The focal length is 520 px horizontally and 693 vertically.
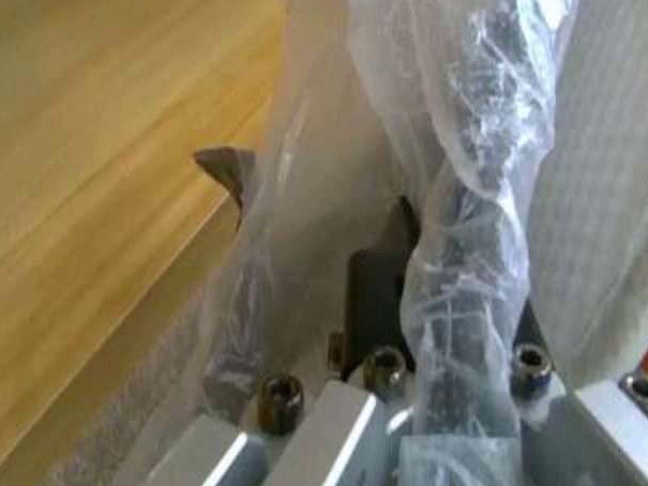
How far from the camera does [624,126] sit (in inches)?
5.18

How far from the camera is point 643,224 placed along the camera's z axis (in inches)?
4.92

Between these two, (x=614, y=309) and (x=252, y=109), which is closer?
(x=614, y=309)

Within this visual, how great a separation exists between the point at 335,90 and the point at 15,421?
203 millimetres

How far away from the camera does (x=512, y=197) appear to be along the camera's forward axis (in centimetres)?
10.4

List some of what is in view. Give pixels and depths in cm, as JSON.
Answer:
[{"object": "white slipper", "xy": [628, 188], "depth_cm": 12.9}]

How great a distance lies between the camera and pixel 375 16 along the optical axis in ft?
0.43

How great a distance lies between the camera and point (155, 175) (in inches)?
12.83

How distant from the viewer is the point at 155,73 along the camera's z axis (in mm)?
357

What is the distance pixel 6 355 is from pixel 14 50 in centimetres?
14.9

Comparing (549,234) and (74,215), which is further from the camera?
(74,215)

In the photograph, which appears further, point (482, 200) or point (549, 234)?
point (549, 234)

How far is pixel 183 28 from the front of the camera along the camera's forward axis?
381 mm

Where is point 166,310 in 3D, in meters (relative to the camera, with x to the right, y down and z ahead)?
(-0.100, 0.033, 0.346)

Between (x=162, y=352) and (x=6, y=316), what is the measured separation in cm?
10.8

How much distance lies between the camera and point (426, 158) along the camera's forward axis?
121mm

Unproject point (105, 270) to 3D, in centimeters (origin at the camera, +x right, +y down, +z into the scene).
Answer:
(-11.7, 1.1, 29.3)

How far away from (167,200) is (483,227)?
251 mm
